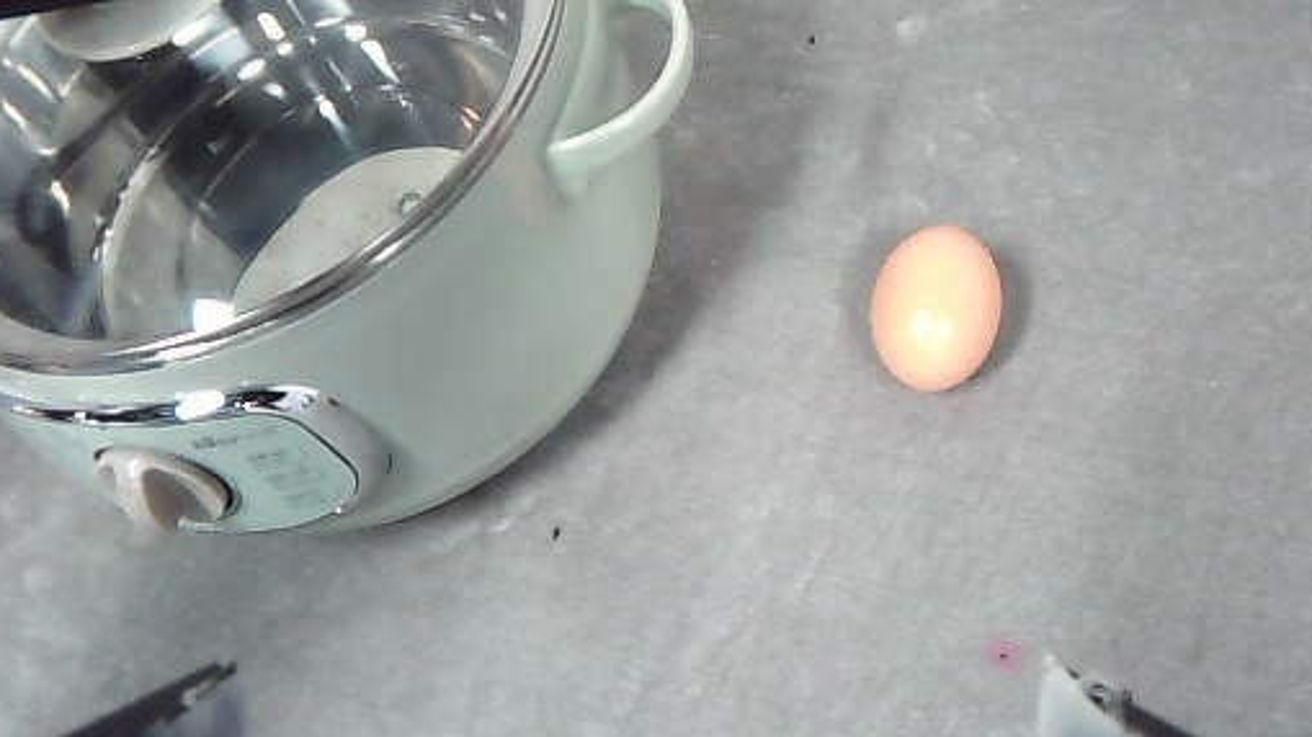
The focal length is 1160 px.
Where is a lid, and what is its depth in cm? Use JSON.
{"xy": [119, 184], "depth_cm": 44.5}
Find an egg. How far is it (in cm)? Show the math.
Pixel: (939, 300)
Endpoints: (935, 228), (935, 390)
Span in the image = 390 - 228 = 162 px
Actual span ≈ 5.5 cm
Depth = focal length · actual span / span in the image = 1160 · 5.5 / 162 = 39.4 cm
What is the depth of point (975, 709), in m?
0.356
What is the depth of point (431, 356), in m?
0.342
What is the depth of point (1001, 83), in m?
0.453
